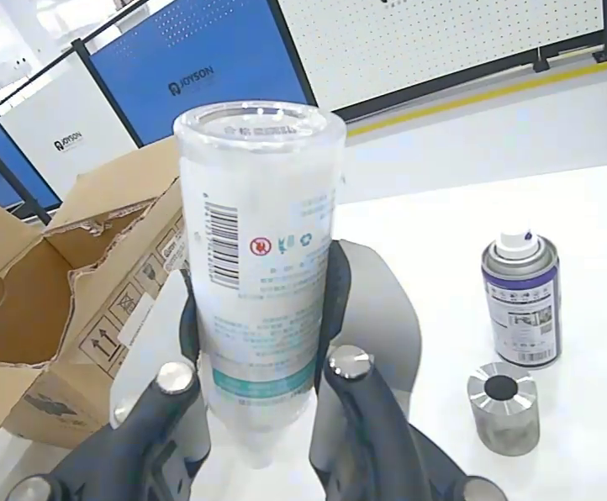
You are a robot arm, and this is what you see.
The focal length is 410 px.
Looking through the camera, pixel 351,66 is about 2.42 m away.
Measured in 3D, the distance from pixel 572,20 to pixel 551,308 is 2.33 m.
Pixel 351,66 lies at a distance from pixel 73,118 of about 2.25 m.
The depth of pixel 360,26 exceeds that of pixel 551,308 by 1.99 m.
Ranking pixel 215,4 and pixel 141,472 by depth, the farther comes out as pixel 215,4.
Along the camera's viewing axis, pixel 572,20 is 1.96 m out.
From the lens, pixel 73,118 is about 3.15 m away.
